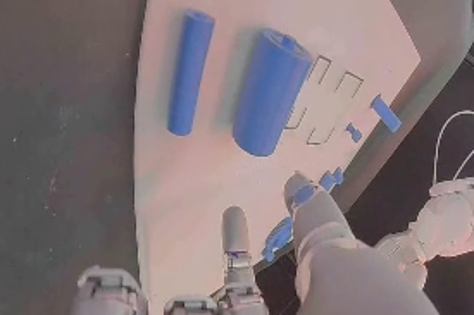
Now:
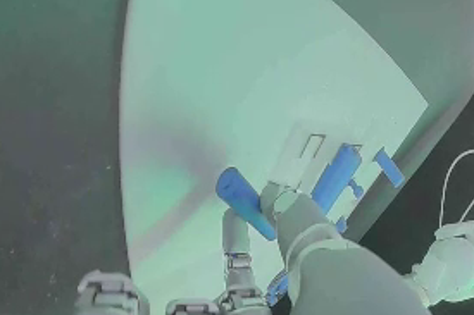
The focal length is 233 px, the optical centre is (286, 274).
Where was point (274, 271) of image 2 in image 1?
[274, 221]
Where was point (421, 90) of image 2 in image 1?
[415, 43]
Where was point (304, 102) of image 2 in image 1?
[313, 29]
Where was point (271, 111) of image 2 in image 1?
[285, 31]
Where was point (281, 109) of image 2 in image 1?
[294, 31]
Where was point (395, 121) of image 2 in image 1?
[391, 69]
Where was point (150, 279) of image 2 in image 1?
[158, 205]
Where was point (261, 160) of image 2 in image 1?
hidden
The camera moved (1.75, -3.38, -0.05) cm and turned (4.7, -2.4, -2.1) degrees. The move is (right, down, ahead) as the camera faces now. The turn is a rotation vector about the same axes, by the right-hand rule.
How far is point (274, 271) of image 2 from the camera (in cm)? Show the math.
In image 1: (274, 221)
Lens distortion: too large to triangulate
Estimated depth ~ 36.4 cm
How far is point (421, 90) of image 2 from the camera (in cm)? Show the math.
In image 1: (415, 43)
Lens distortion: too large to triangulate
Estimated depth ~ 23.8 cm
